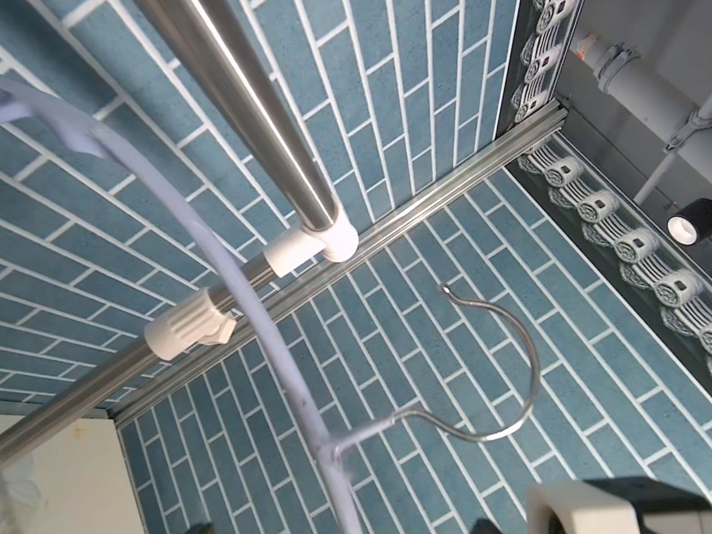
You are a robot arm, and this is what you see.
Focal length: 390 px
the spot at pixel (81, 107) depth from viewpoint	32.1 centimetres
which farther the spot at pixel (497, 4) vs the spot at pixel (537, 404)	the spot at pixel (537, 404)
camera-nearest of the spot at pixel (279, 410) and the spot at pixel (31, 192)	the spot at pixel (31, 192)
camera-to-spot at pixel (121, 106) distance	33.9 centimetres
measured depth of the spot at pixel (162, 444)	68.8 centimetres
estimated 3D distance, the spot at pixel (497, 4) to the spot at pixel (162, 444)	80.9 centimetres
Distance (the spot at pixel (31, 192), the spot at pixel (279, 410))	45.9 centimetres
